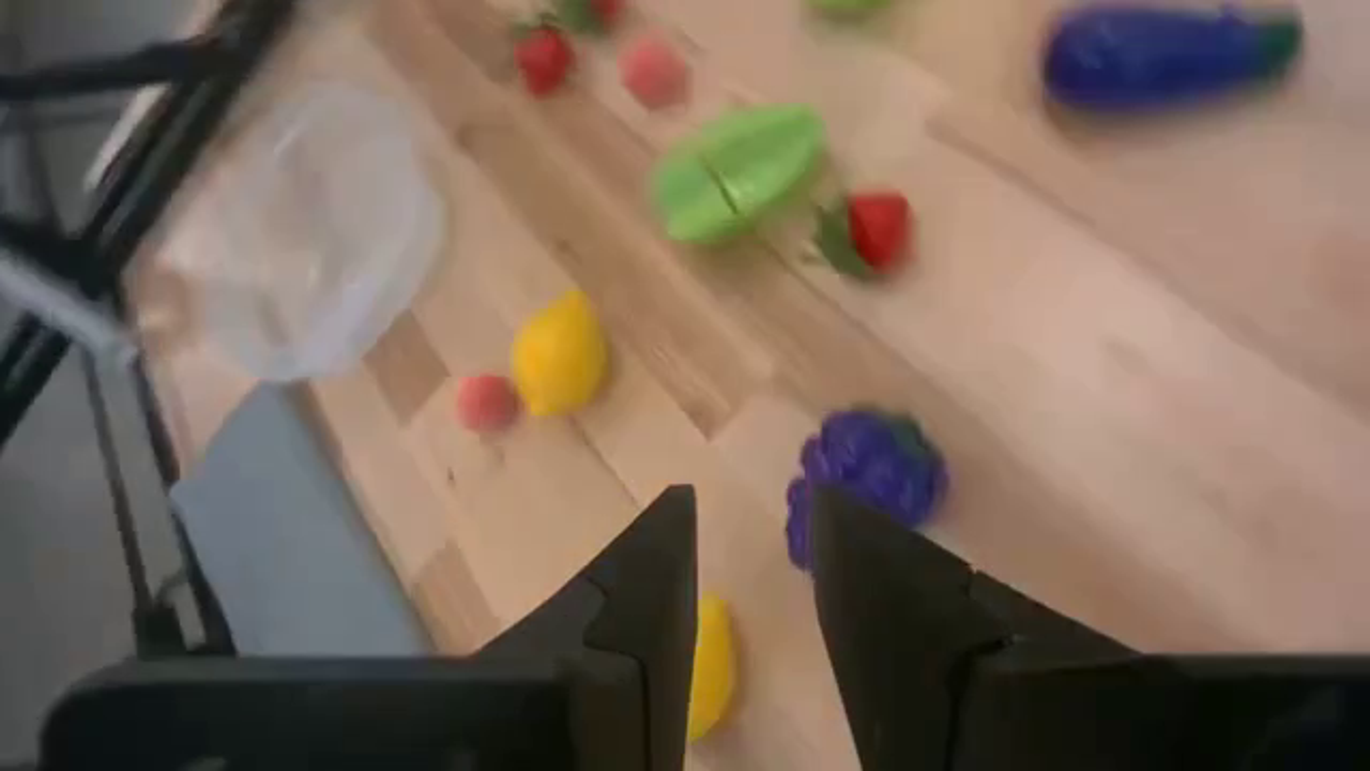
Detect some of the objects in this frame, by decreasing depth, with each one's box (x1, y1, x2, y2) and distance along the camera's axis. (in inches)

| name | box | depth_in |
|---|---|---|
| clear plastic bowl | [206, 84, 443, 381] | 18.5 |
| gray cloth | [171, 386, 430, 655] | 15.7 |
| red toy strawberry | [516, 19, 576, 96] | 14.9 |
| small pink ball | [456, 375, 520, 433] | 13.5 |
| small pink ball | [619, 34, 689, 109] | 13.4 |
| yellow toy lemon | [512, 289, 608, 415] | 12.1 |
| green toy fruit | [651, 105, 824, 244] | 11.3 |
| red toy strawberry | [816, 191, 912, 278] | 10.1 |
| purple toy eggplant | [1045, 6, 1302, 111] | 9.1 |
| purple toy eggplant | [786, 409, 946, 570] | 8.7 |

